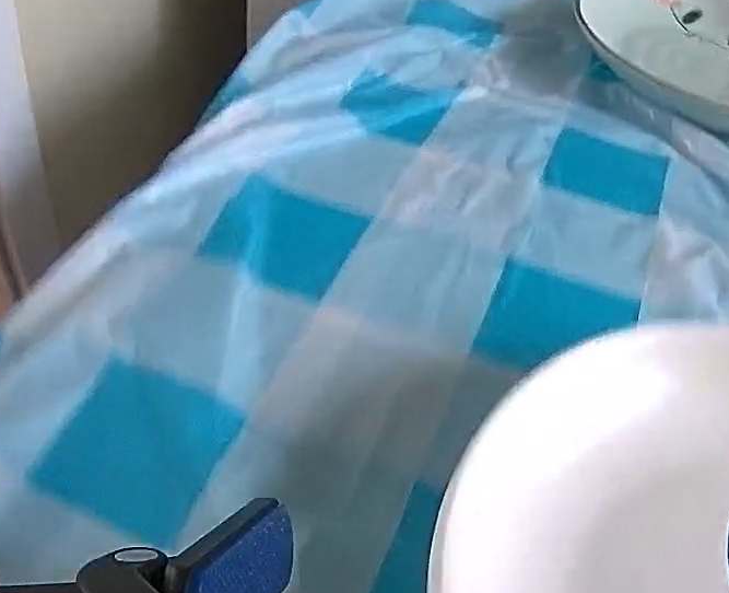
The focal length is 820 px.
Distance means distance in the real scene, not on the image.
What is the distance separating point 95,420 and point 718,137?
31.1cm

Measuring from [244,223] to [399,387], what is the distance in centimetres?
9.2

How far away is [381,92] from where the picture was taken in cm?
36.9

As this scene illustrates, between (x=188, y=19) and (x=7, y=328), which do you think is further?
(x=188, y=19)

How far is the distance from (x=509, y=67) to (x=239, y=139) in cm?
15.0

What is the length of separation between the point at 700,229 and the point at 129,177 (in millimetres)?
529

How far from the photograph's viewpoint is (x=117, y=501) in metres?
0.215

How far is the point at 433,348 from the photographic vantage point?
10.34 inches

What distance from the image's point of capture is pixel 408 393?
0.249m

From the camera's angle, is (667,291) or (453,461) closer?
(453,461)

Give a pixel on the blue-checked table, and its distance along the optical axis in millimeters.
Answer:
(300, 280), 281 millimeters

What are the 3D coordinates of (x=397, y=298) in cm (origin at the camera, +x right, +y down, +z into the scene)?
(1.1, 0.0, 27.8)

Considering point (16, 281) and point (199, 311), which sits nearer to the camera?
point (199, 311)

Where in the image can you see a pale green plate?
[708,56]

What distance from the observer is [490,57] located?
0.402m

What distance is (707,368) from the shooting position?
22.0 centimetres

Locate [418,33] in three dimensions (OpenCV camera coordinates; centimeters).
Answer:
(2.5, -13.8, 41.0)

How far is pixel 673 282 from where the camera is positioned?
0.959 ft

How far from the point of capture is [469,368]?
0.844 ft
